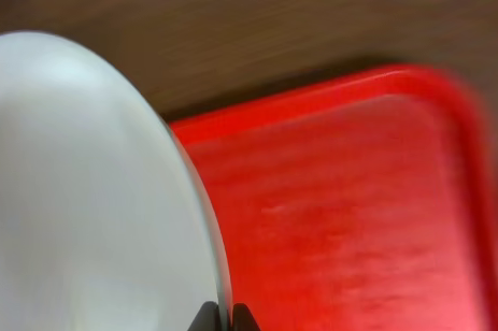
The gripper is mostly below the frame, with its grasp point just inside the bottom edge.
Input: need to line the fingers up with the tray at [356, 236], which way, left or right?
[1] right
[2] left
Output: 1
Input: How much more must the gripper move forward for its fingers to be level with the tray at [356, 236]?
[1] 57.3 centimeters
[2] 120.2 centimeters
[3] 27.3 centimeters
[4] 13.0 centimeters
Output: 4
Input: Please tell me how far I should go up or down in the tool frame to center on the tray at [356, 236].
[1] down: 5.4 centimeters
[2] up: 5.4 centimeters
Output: 1
